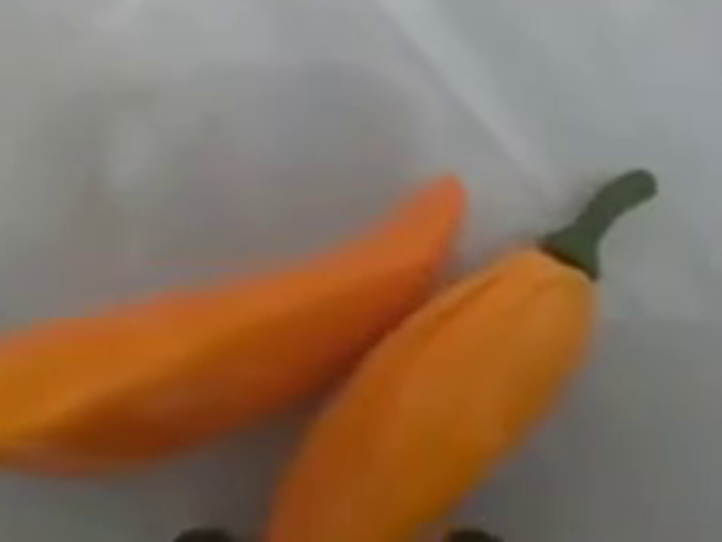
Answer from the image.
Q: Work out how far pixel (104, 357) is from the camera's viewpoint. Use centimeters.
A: 8.3 cm.
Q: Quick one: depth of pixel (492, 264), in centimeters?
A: 9.8 cm.
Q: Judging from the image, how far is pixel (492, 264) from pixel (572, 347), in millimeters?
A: 11 mm.
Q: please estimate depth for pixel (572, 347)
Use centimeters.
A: 9.2 cm.
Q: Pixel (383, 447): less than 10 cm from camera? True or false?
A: True.
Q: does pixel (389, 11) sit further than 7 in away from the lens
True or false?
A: False.
